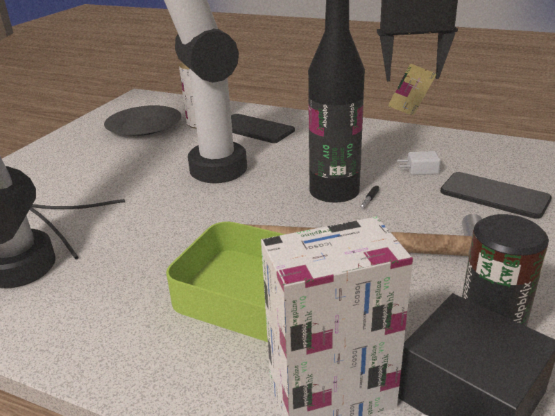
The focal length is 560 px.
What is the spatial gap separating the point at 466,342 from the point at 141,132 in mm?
736

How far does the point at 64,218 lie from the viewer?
2.646 feet

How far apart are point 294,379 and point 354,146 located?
0.410 meters

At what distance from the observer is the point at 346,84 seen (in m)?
0.724

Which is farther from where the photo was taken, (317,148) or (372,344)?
(317,148)

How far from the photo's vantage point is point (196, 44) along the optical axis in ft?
2.510

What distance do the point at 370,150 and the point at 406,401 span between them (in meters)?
0.534

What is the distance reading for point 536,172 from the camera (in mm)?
871

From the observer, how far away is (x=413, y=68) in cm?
99.3

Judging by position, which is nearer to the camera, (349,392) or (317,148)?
(349,392)

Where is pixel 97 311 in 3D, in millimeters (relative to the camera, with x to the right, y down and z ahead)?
(-203, 117, 631)

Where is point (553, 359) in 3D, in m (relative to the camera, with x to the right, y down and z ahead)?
(0.238, 0.131, 0.481)

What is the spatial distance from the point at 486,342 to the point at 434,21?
62.1 cm

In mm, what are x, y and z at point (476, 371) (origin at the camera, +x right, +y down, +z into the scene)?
(161, 133, 453)

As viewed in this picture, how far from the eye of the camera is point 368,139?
99.8cm

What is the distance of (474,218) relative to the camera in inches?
28.27

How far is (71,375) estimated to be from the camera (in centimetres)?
55.2

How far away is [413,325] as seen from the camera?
0.593m

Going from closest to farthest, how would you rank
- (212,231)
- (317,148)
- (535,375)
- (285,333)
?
1. (285,333)
2. (535,375)
3. (212,231)
4. (317,148)

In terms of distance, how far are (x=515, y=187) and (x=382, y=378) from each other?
0.461 metres

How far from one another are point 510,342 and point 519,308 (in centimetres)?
6.3

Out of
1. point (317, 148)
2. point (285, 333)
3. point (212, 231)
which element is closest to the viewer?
point (285, 333)
